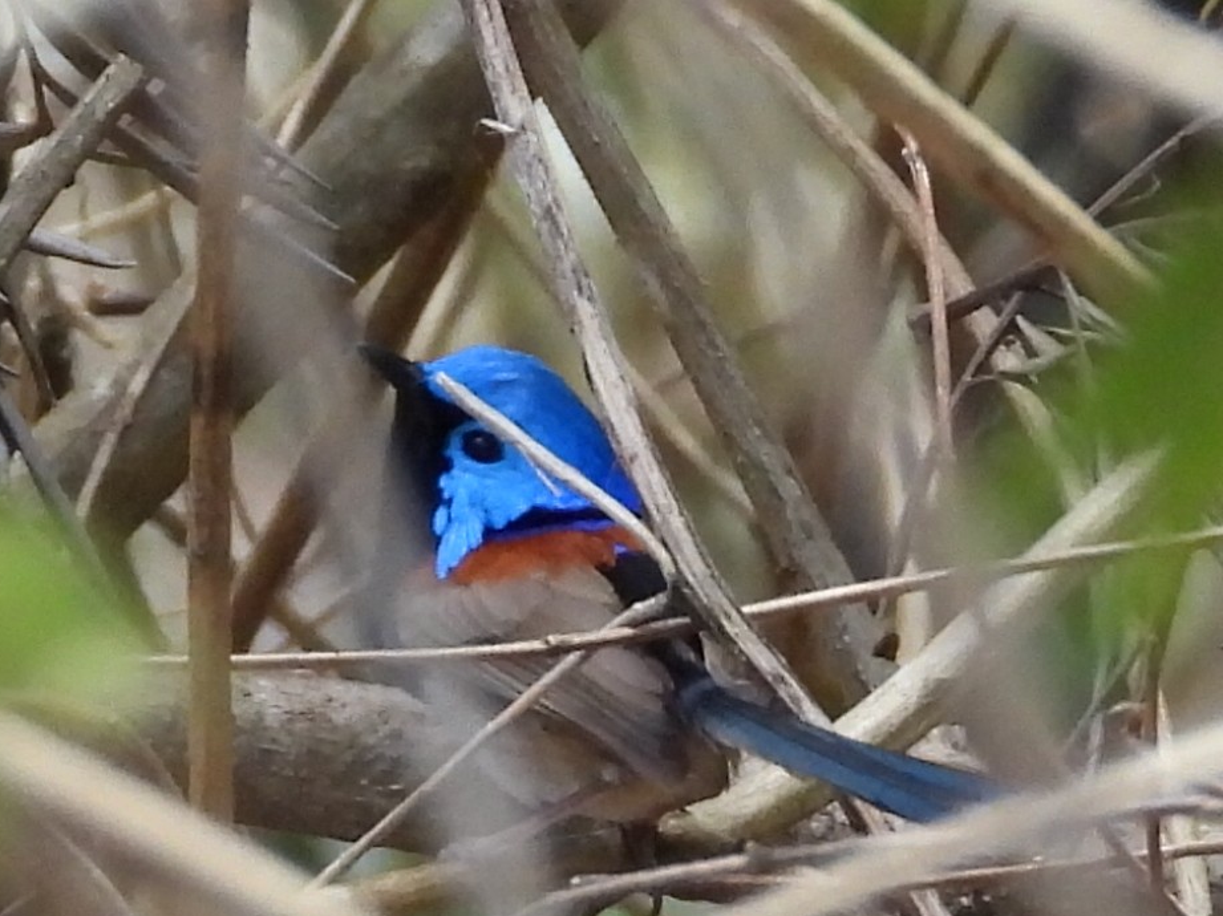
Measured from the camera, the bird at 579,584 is 34.1 centimetres away.
